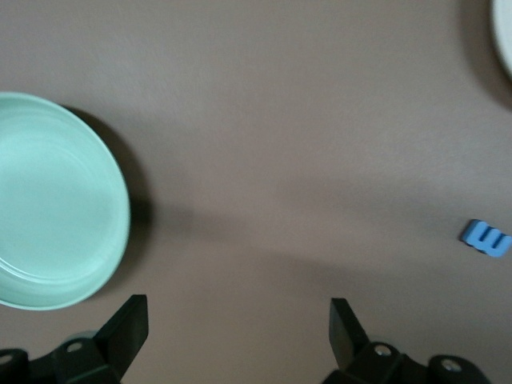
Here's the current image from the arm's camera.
Please report the distance between the fingertips and the green plate at <57, 201>. Answer in cm. -> The gap from the gripper tips to the green plate at <57, 201> is around 23 centimeters.
